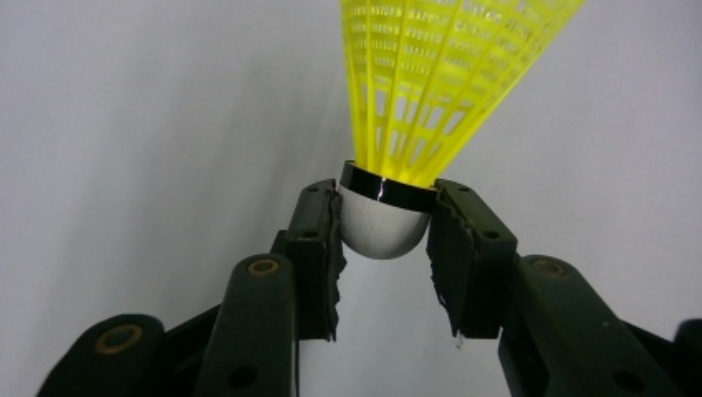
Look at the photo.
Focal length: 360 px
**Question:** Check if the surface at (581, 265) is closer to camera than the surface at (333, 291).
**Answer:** no

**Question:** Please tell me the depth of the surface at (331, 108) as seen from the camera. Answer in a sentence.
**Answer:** The scene depth at the surface at (331, 108) is 0.166 m.

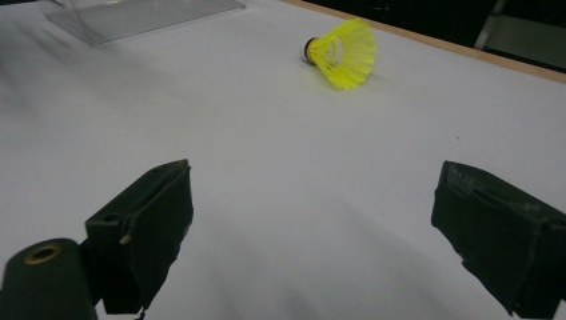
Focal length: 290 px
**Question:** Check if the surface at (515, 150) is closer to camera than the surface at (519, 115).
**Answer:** yes

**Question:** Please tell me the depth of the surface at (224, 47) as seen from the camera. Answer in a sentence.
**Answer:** The scene depth at the surface at (224, 47) is 0.349 m.

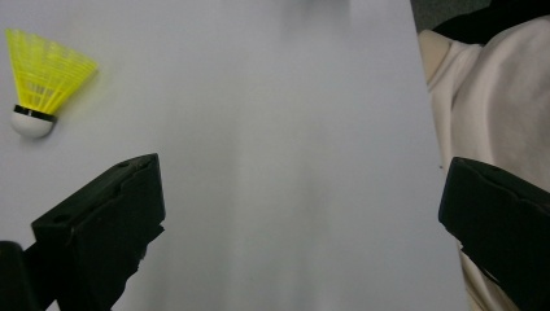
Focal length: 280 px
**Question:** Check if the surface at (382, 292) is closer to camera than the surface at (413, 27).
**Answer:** yes

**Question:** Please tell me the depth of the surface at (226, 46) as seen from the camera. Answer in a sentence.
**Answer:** The scene depth at the surface at (226, 46) is 0.268 m.

